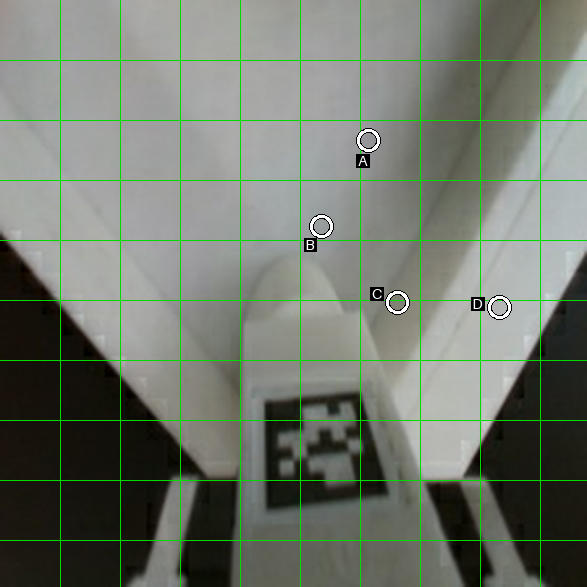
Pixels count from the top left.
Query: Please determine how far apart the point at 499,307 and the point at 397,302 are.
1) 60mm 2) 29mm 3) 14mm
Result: 2
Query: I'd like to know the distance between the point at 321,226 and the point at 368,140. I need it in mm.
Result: 21mm.
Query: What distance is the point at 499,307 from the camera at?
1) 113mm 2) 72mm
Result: 1
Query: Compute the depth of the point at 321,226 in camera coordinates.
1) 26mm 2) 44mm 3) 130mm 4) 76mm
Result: 3
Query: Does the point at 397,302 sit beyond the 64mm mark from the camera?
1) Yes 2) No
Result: 1
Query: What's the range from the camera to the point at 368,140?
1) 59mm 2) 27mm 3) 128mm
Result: 3
